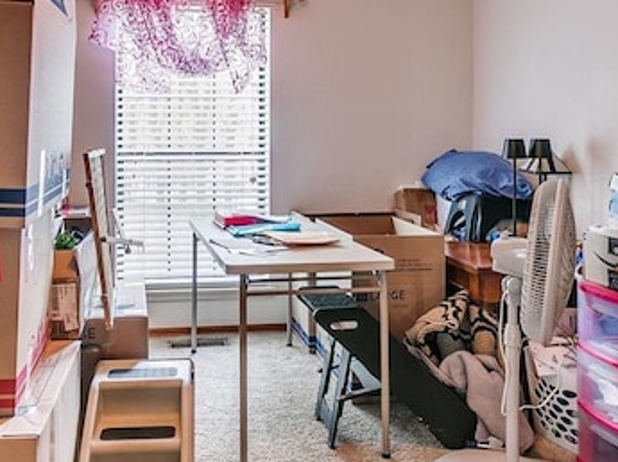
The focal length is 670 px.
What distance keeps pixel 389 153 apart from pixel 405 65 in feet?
1.94

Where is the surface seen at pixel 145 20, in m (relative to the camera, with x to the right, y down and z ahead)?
(-0.98, -1.26, 3.93)

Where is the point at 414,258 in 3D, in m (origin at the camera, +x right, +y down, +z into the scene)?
(0.52, 0.13, 3.41)

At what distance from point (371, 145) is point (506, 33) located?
1079 millimetres

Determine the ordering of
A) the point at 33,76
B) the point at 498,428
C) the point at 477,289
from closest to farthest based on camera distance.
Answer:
the point at 33,76 < the point at 498,428 < the point at 477,289

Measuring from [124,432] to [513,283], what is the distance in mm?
1360

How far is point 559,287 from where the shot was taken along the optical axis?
2065 millimetres

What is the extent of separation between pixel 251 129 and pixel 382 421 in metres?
2.29

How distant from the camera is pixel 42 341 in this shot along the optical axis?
79.1 inches

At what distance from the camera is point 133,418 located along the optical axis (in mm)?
2195

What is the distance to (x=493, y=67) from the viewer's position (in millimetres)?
4279

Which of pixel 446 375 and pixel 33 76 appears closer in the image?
pixel 33 76

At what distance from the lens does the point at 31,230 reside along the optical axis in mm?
1715

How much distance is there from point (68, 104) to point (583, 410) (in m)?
2.09

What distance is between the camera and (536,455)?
266cm

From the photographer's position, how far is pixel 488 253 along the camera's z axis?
11.7 ft

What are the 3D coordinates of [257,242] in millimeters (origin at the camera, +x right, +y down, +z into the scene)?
(-227, 47, 2930)

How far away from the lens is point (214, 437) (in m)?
2.80

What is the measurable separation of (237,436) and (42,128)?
1.60m

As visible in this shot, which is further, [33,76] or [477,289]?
[477,289]

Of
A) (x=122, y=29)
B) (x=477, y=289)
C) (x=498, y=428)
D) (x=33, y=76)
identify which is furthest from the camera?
(x=122, y=29)

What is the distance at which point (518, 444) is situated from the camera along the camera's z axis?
8.05ft

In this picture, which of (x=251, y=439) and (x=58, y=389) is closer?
(x=58, y=389)
